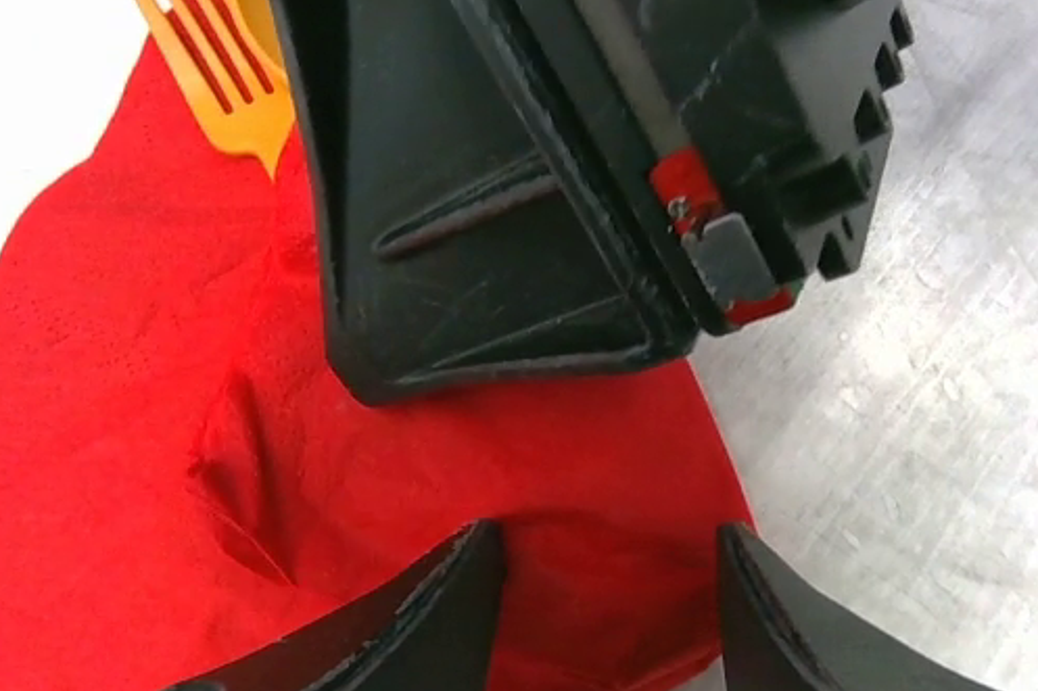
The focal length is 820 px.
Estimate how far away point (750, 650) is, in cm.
11.0
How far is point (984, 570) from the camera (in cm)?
17.0
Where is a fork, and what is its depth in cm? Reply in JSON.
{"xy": [239, 101], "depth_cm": 16.7}
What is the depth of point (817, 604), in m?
0.102
